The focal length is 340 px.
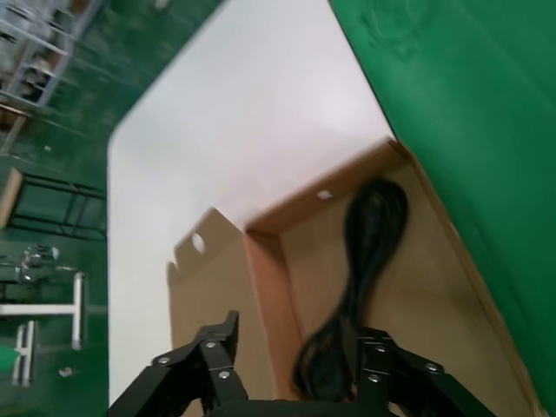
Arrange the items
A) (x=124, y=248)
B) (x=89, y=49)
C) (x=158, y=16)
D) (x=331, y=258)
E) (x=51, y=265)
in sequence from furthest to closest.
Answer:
(x=89, y=49) > (x=51, y=265) > (x=158, y=16) > (x=124, y=248) > (x=331, y=258)

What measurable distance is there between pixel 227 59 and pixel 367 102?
0.25m

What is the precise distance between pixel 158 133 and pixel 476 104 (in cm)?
47.4

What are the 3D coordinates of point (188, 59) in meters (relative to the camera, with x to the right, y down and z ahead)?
(-0.147, -0.248, 0.571)

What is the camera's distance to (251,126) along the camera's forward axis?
44.8 centimetres

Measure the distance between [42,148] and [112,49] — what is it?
1366 millimetres

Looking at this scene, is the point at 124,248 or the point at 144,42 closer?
the point at 124,248

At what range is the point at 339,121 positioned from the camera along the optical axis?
0.37 metres

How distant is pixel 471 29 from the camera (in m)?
0.31

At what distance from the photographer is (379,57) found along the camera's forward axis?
361 millimetres

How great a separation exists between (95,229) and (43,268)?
0.86 m

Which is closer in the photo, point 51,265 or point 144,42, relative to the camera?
point 144,42

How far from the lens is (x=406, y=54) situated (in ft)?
1.13

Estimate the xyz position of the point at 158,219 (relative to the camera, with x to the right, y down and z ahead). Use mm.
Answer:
(-181, 20, 527)

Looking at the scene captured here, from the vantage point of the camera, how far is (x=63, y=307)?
228.7cm

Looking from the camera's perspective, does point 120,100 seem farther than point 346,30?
Yes

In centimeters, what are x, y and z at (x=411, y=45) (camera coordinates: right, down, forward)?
(13.7, -16.3, 34.2)

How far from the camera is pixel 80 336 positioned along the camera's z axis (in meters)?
2.12

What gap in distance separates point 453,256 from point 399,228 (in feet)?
0.16

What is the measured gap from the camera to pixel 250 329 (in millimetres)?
318

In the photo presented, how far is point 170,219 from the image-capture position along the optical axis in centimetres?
50.9

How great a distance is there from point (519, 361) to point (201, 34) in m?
0.59

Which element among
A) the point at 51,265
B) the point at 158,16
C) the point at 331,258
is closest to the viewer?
the point at 331,258
